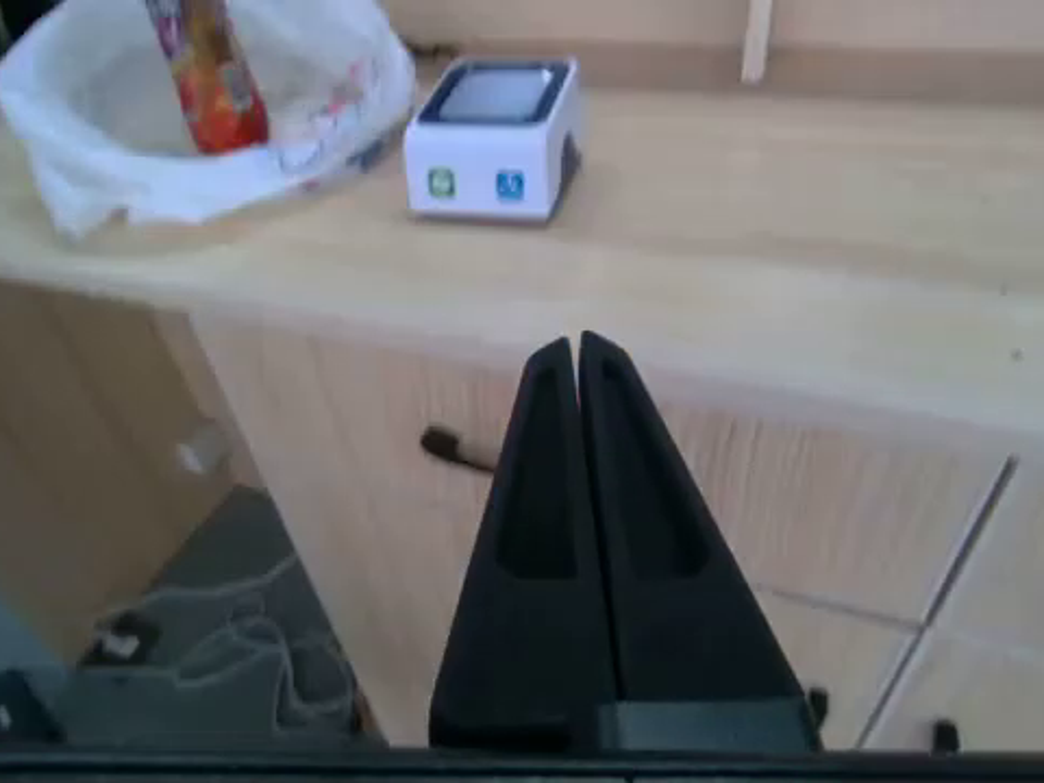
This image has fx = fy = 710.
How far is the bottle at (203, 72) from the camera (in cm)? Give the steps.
Actual size ≈ 5.6 cm
Edges: (175, 82), (241, 59)
Apparent size = √((241 - 175)² + (82 - 59)²) = 70 px
Distance from the camera = focal length · actual size / apparent size = 710 · 5.6 / 70 = 56.8 cm
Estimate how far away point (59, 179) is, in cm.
47.7
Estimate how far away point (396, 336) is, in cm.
40.0
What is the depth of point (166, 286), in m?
0.44
